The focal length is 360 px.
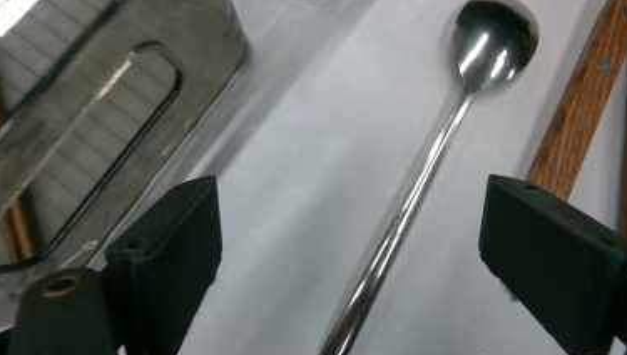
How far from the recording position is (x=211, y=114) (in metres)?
0.163

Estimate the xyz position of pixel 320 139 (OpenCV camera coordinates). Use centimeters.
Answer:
(0.3, -1.7, 16.0)

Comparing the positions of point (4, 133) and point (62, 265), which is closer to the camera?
point (4, 133)

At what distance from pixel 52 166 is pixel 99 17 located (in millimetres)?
103

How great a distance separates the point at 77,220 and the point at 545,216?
0.468 ft

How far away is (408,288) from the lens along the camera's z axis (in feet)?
0.489

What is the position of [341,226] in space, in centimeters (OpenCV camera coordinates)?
(1.2, 2.1, 15.4)

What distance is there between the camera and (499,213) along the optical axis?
88 mm

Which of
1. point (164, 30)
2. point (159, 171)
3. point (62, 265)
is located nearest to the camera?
point (164, 30)

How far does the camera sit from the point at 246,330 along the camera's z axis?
5.91 inches

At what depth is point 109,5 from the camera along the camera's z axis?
0.088 metres

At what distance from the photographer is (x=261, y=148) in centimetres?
16.0

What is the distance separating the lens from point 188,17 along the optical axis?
113 millimetres

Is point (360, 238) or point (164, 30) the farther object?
point (360, 238)

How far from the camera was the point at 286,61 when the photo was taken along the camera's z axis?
16.5 cm

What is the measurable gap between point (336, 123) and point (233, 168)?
5.0 cm

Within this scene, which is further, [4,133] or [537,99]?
[537,99]

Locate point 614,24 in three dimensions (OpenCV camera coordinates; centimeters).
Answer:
(12.6, -6.4, 14.7)

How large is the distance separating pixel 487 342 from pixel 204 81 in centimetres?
15.4

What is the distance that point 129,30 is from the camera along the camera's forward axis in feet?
0.315

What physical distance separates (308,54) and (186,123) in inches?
2.46

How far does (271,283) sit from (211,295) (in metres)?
0.026

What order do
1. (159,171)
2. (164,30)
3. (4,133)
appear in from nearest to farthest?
1. (4,133)
2. (164,30)
3. (159,171)
